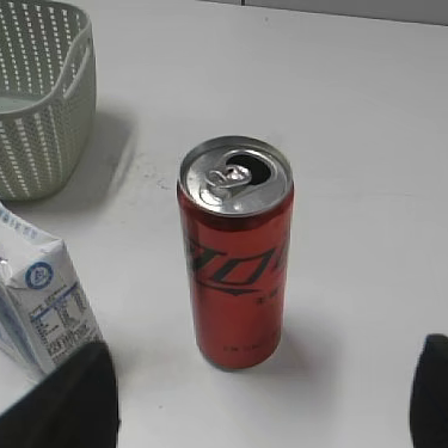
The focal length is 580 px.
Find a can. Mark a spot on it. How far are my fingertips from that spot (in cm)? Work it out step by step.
Where the fingertips would meet: at (268, 387), depth: about 12.1 cm
Can: at (235, 253), depth: about 25.8 cm
Forward = object depth - fingertip depth = 25.8 - 12.1 = 13.7 cm
Right of the fingertips: about -1.5 cm
Down from the fingertips: about -3.0 cm
Distance = sqrt(forward^2 + right^2 + down^2) = sqrt(13.7^2 + (-1.5)^2 + (-3.0)^2) = 14.1 cm
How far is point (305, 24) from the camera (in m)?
0.630
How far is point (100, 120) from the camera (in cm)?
50.7
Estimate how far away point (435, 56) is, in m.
0.591
